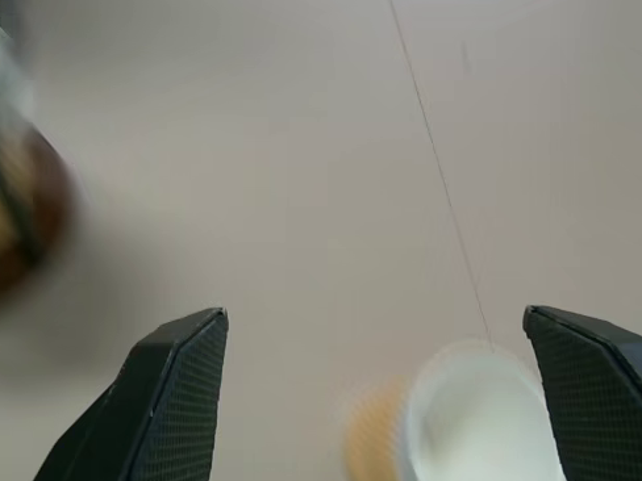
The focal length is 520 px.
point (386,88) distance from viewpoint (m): 0.38
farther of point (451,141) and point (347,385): point (451,141)
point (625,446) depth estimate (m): 0.07
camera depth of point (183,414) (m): 0.07
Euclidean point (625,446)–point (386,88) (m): 0.34
